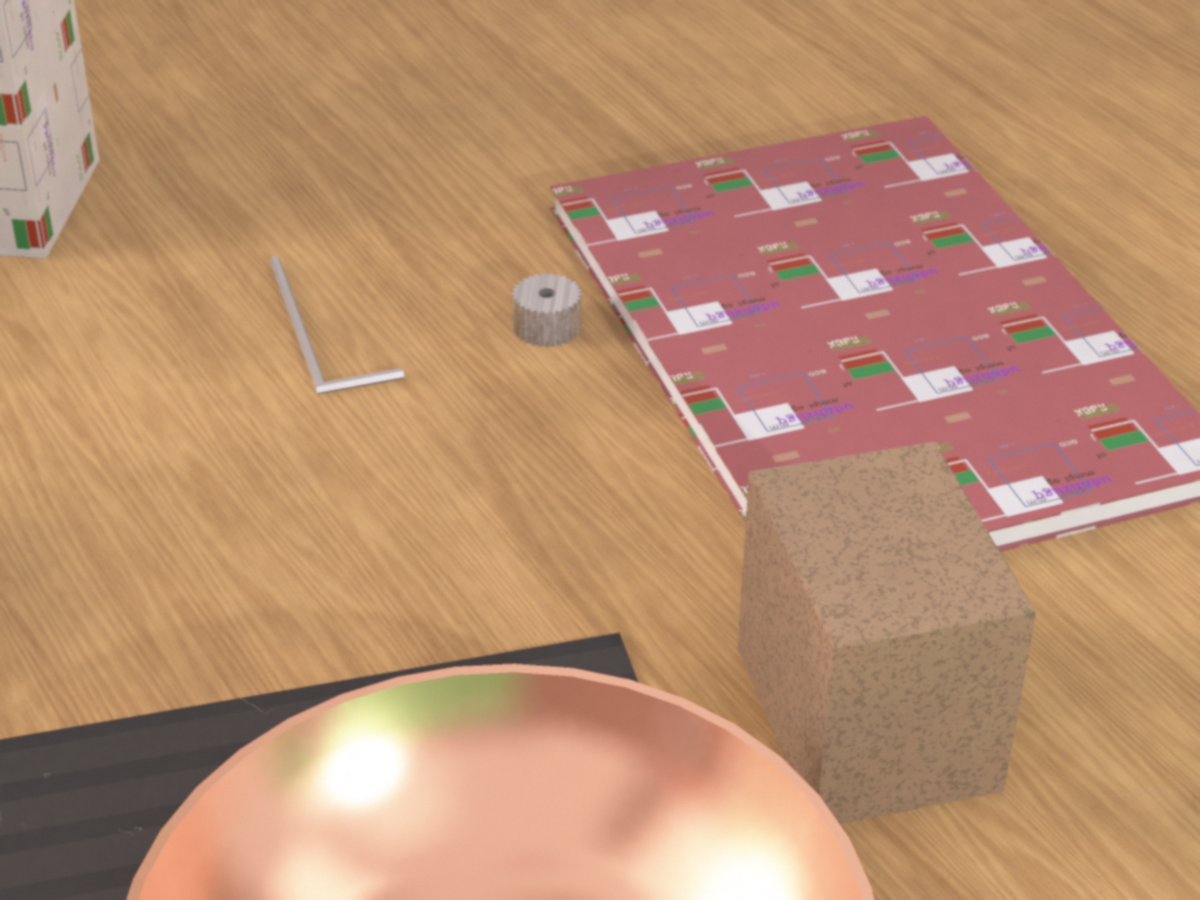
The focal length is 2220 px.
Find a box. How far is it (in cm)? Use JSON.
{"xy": [882, 631], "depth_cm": 57.8}
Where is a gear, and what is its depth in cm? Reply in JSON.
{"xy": [547, 310], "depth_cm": 78.5}
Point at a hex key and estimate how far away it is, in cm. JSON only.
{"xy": [309, 350], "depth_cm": 78.5}
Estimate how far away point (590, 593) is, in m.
0.69
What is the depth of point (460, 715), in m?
0.60
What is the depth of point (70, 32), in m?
0.84
